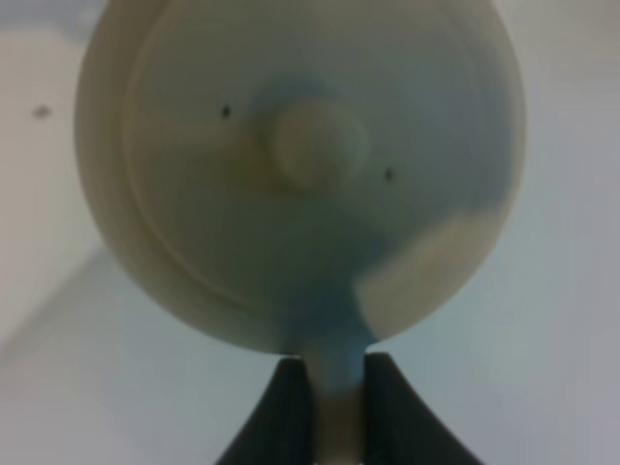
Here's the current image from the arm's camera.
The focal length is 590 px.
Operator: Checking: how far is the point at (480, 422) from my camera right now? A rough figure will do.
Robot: It's roughly 490mm from the lens.
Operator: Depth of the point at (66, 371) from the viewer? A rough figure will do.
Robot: 524mm from the camera.
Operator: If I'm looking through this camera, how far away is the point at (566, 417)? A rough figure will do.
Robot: Looks like 481mm.
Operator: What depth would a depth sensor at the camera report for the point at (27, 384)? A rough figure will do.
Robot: 530mm.
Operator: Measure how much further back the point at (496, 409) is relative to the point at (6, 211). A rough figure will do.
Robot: Close to 180mm.
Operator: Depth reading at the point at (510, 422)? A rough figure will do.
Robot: It's roughly 485mm from the lens.
